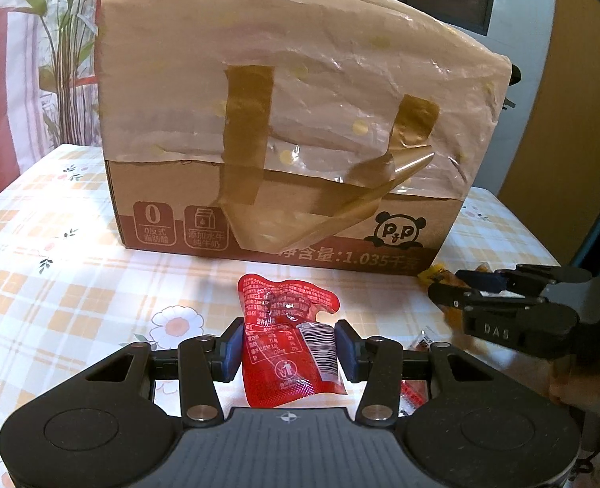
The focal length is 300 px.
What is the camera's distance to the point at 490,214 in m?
0.44

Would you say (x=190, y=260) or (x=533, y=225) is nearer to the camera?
(x=190, y=260)

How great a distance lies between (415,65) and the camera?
153 millimetres

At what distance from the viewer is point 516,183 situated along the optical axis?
63.9cm

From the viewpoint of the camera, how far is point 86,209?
0.28 m

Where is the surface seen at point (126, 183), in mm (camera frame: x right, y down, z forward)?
(-133, -47, 197)

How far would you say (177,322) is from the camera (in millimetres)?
193

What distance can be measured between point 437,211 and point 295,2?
18.8 centimetres

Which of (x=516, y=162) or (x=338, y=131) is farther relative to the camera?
(x=516, y=162)

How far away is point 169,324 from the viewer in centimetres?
19.0

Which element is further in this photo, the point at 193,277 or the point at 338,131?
the point at 193,277

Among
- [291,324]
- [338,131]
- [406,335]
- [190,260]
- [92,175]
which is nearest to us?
[291,324]

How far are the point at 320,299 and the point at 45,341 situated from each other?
7.92 inches

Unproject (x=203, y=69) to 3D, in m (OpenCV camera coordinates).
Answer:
(-0.058, -0.107, 0.152)

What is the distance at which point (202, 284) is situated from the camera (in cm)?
22.4

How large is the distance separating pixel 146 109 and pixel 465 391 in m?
0.22

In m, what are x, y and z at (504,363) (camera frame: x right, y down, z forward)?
(0.180, 0.102, 0.197)

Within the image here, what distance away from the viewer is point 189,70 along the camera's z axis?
151mm

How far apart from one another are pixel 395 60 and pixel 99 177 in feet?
1.25

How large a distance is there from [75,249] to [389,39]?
0.31m

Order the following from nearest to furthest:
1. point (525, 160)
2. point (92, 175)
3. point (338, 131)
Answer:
point (338, 131) → point (92, 175) → point (525, 160)

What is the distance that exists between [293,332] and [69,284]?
0.658 feet

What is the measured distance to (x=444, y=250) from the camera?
0.32 metres
